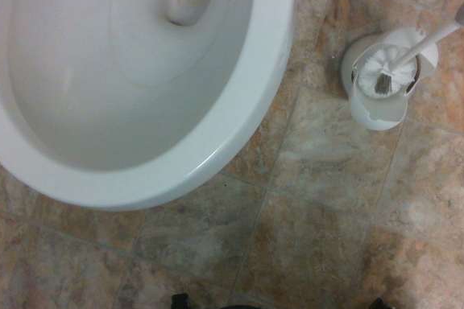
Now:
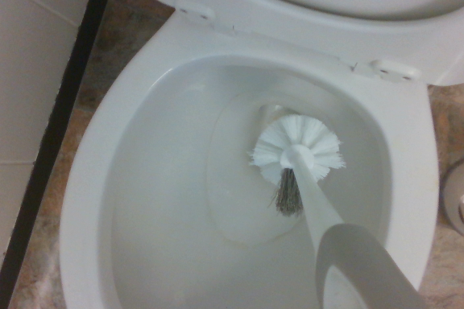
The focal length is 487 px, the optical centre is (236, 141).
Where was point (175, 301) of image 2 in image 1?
[70, 117]
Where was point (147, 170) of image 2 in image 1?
out of view
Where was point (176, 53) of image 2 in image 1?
out of view
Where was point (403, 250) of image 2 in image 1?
[260, 38]
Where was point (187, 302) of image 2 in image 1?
[82, 119]
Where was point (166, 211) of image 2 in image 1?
[65, 41]
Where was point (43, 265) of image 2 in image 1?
out of view
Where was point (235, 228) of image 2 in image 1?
[136, 70]
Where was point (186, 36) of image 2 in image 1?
out of view
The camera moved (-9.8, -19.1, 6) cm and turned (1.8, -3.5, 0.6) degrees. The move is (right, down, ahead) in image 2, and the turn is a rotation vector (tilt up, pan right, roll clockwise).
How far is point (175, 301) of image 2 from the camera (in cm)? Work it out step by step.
In image 1: (70, 117)
Lens distortion: small
Without the rotation = (70, 117) rotated by (-1.8, 3.5, -0.6) degrees = (103, 134)
Parallax in y = 134 − 301 = -167 px
Pixels from centre = 134 − 141 = -7 px
Depth = (focal length × move down − pixels from centre × move ahead) ÷ parallax = (487 × (-19.1) − (-7) × 6) ÷ (-167) = (-9301.7 − (-42)) ÷ (-167) = -9259.7 ÷ (-167) = 55.4 cm
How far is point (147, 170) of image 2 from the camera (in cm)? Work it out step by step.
In image 1: out of view, so can't triangulate
Estimated depth ≈ 55.3 cm
